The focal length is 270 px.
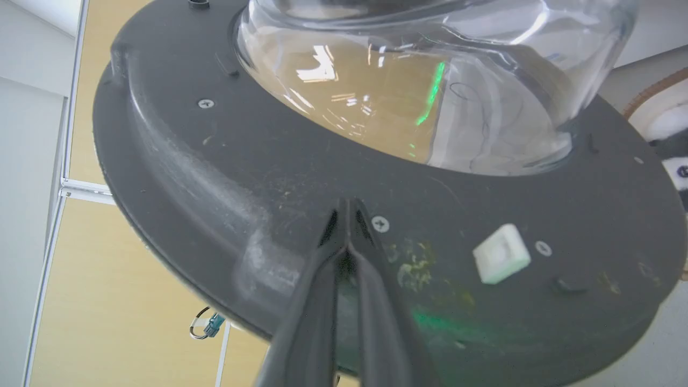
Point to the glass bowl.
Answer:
(429, 80)

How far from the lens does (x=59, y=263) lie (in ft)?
2.382

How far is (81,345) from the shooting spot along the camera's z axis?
2.329ft
